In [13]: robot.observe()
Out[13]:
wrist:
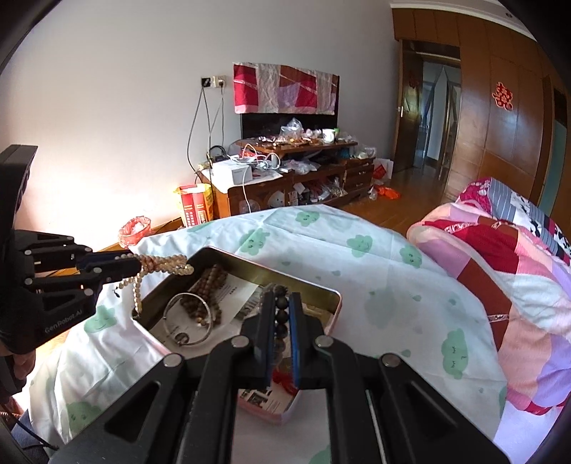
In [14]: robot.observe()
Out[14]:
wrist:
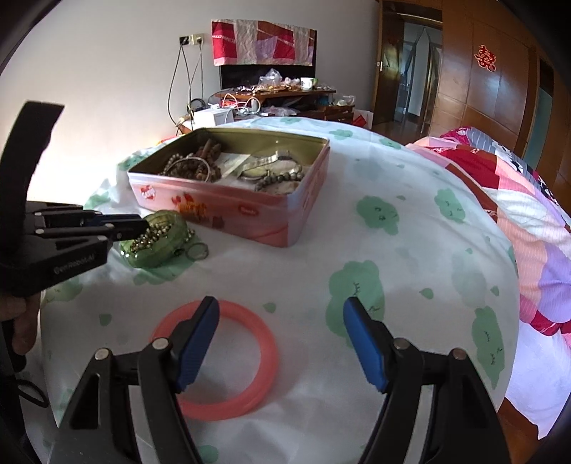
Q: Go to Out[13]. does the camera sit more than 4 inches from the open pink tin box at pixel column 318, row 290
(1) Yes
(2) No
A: 1
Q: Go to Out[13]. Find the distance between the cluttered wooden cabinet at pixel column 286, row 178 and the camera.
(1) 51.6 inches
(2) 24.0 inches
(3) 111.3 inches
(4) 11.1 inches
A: 1
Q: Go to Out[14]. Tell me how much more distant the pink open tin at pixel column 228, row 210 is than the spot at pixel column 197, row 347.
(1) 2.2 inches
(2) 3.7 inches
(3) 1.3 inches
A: 2
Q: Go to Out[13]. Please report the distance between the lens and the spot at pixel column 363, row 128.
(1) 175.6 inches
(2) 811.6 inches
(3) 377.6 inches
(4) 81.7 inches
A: 4
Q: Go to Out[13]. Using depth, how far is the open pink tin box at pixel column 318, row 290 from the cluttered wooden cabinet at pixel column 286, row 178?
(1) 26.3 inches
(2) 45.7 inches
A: 2
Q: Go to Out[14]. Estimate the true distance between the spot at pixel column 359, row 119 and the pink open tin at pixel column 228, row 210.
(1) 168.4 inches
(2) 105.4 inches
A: 2
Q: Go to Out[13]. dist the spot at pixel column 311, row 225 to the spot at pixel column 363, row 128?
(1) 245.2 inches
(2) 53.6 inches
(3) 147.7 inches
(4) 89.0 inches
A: 4
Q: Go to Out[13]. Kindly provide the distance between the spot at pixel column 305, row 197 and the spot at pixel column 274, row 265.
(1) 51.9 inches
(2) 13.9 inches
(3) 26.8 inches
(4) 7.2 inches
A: 1
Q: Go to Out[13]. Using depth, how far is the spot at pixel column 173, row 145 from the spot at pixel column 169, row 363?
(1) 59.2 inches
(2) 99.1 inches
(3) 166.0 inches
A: 1
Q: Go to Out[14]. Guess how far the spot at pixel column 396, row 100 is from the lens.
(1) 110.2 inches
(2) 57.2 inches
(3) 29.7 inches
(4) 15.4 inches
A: 1
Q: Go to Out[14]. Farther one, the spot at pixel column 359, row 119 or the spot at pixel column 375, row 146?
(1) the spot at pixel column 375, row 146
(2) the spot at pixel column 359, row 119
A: 2
